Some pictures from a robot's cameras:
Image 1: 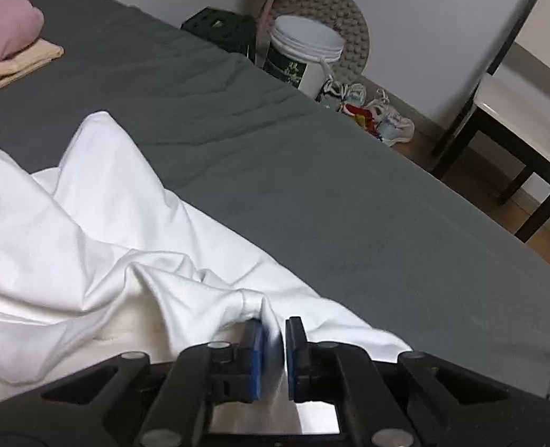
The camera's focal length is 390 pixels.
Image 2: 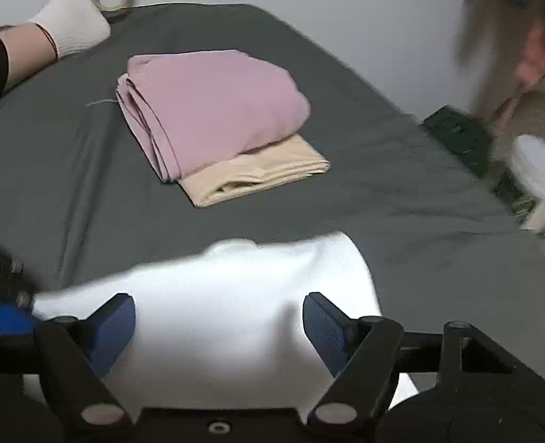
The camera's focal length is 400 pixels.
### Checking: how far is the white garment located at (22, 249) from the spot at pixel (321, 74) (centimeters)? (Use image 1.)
Roughly 119.0 cm in a straight line.

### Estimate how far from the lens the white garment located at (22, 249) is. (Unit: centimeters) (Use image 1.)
It's roughly 18.6 cm from the lens.

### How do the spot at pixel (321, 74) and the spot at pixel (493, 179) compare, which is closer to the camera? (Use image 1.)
I'd say the spot at pixel (321, 74).

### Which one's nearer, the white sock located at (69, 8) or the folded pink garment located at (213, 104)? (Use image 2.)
the folded pink garment

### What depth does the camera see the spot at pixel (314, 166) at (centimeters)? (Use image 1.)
I'd estimate 36.4 cm.

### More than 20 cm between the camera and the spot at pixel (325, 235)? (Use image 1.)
yes

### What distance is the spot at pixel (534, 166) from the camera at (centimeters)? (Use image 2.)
The camera is 94.0 cm from the spot at pixel (534, 166).

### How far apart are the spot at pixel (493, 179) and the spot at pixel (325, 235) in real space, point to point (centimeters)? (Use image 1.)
I get 142.4 cm.

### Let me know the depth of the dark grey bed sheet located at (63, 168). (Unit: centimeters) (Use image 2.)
30.8 cm, roughly.

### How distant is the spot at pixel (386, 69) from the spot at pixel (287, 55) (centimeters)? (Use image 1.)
About 50.1 cm.

